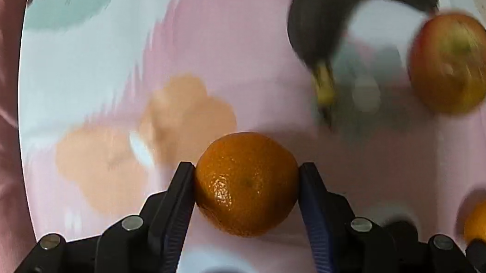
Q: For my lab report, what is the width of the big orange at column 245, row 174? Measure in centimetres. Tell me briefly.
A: The big orange at column 245, row 174 has a width of 4.0 cm.
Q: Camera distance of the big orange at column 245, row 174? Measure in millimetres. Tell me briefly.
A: In camera coordinates, the big orange at column 245, row 174 has a depth of 104 mm.
